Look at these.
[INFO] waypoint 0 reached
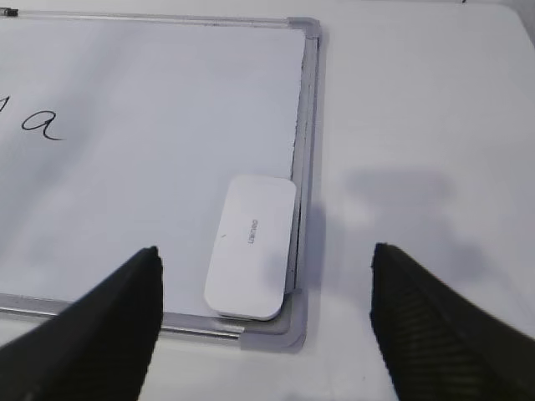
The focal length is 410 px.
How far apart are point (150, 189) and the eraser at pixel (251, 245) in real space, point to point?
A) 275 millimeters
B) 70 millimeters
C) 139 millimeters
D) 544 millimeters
C

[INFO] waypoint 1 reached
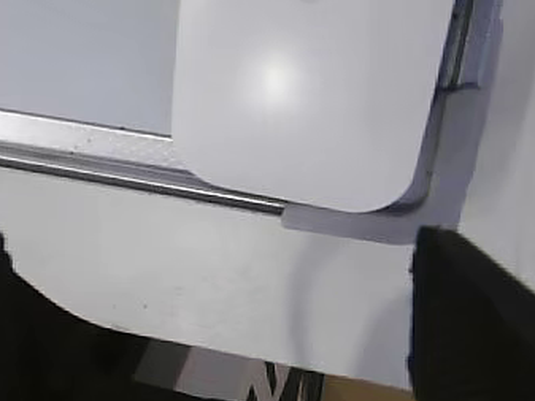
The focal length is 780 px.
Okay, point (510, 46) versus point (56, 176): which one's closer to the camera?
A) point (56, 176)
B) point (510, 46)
B

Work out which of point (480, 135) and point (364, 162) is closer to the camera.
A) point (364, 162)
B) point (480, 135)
A

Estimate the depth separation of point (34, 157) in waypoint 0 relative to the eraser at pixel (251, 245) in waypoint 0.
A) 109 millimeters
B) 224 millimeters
A

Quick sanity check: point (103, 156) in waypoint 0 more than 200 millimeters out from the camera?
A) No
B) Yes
B

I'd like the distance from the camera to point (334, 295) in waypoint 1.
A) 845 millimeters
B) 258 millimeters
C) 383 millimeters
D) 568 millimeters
B

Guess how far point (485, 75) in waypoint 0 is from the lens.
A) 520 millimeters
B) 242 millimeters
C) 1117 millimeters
A

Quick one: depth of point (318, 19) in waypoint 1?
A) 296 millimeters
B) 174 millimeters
B

